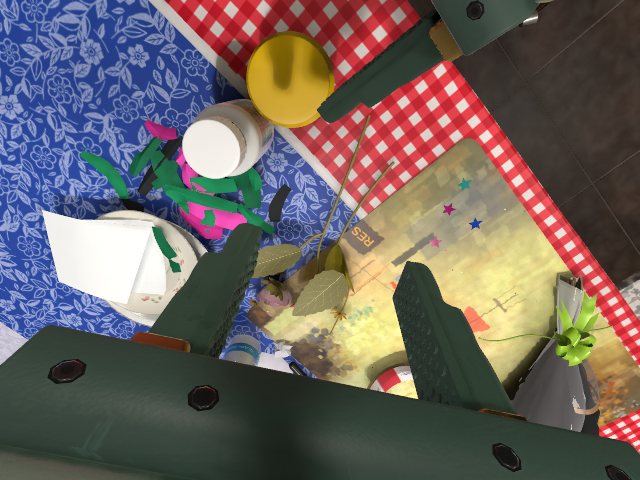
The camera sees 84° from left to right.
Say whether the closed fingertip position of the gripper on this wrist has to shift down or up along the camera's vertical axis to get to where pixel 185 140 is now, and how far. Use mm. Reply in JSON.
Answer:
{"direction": "up", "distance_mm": 73}

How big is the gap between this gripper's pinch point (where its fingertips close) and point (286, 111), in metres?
0.140

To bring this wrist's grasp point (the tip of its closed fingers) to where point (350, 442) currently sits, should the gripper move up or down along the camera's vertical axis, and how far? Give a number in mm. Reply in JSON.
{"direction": "down", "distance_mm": 21}

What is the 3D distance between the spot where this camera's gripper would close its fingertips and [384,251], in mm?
219

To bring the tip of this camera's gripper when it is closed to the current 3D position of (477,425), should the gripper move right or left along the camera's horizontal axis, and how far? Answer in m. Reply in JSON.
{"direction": "right", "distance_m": 0.024}

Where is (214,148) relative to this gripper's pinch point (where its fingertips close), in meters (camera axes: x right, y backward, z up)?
(-0.071, -0.073, 0.068)

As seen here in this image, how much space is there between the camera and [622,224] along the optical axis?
3.732 feet

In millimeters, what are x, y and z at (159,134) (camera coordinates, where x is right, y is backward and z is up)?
(-144, -320, 95)

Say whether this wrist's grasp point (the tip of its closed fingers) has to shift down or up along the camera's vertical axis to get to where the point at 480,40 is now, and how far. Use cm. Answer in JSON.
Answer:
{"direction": "up", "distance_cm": 6.6}

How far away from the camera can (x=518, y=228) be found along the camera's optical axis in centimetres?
34.7

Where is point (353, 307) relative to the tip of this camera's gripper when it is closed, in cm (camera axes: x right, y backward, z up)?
(3.3, -24.0, -6.4)

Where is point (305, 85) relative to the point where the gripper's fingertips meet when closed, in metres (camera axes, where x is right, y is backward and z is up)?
(-0.014, -0.088, 0.114)

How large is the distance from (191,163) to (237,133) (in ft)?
0.117

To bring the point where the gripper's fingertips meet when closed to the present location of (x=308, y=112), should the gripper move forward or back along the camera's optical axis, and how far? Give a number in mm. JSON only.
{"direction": "forward", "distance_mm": 95}

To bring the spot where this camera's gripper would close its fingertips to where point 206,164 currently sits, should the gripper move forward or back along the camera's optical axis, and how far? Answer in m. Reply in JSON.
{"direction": "forward", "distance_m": 0.078}

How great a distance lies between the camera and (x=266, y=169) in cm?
33.4

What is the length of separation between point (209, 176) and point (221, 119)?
37 millimetres

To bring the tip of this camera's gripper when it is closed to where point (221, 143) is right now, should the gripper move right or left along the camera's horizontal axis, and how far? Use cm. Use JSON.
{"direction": "left", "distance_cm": 6.6}

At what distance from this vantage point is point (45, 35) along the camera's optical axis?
293mm

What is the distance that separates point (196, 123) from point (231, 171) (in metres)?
0.035
